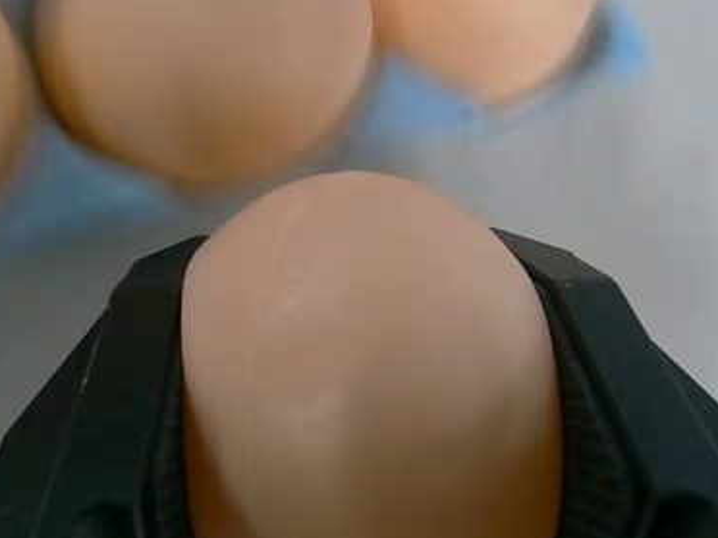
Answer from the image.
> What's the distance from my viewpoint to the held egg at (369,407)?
64 millimeters
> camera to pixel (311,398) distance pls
64 millimeters
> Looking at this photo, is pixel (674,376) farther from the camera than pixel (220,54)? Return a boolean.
false
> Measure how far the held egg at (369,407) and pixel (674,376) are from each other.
27 millimeters
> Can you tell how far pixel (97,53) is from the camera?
89 millimeters
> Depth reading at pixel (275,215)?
74 millimeters
